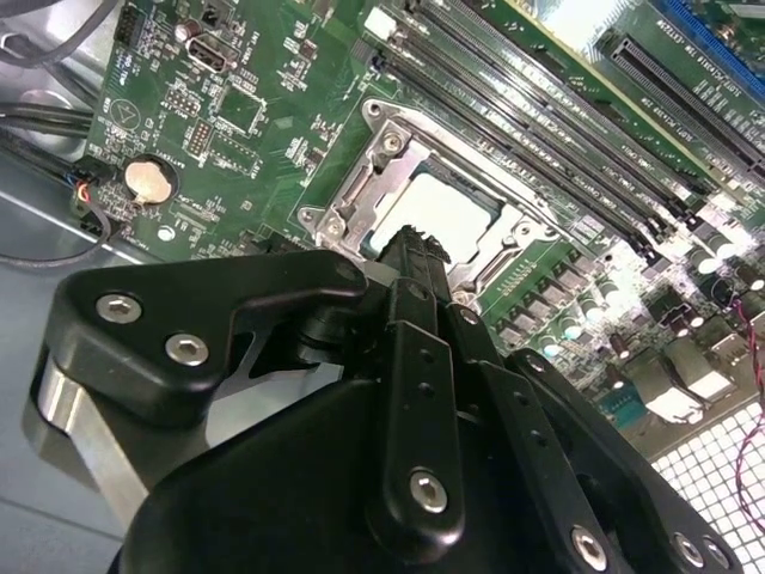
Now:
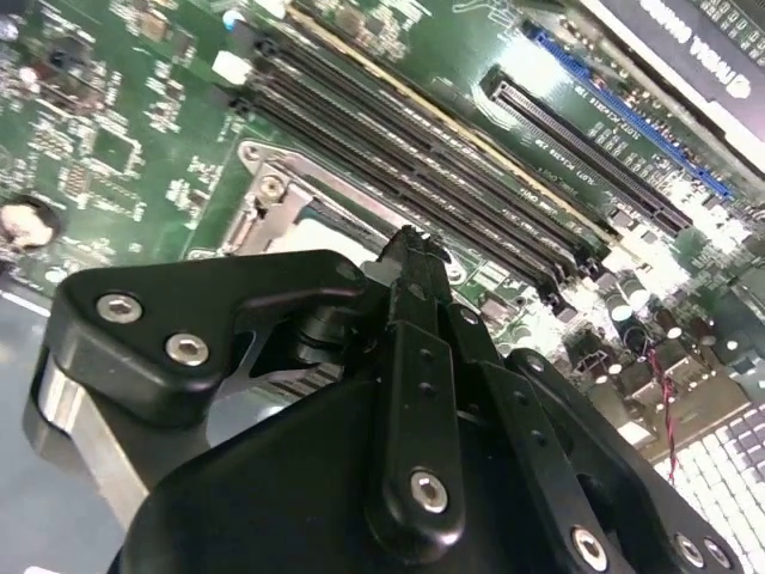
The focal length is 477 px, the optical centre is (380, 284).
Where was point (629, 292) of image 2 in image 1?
[715, 246]
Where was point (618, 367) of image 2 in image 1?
[700, 320]
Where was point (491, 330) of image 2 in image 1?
[579, 286]
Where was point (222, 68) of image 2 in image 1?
[373, 24]
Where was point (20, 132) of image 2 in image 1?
[155, 91]
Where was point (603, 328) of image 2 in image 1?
[684, 284]
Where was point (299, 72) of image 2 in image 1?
[429, 31]
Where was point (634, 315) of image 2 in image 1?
[717, 269]
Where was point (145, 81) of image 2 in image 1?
[282, 41]
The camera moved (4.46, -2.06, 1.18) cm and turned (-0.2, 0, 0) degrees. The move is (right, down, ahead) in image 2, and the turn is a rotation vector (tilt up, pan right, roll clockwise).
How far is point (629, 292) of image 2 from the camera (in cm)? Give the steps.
In image 1: (715, 246)
Lens distortion: small
With the camera's turn undone = (715, 246) rotated by (0.2, 0, 0) degrees = (715, 244)
Parallax in x = 715 - 629 = 86 px
Pixels from centre = 715 - 380 = 335 px
Depth = (focal length * move right - pixels from centre * move ahead) / parallax = (477 * 4.46 - 335 * 1.18) / 86 = (2127.42 - 395.3) / 86 = 1732.12 / 86 = 20.1 cm
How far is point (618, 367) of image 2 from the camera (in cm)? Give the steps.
In image 1: (700, 320)
Lens distortion: small
With the camera's turn undone = (700, 320) rotated by (0.2, 0, 0) degrees = (700, 318)
Parallax in x = 700 - 618 = 82 px
Pixels from centre = 700 - 380 = 320 px
Depth = (focal length * move right - pixels from centre * move ahead) / parallax = (477 * 4.46 - 320 * 1.18) / 82 = (2127.42 - 377.6) / 82 = 1749.82 / 82 = 21.3 cm
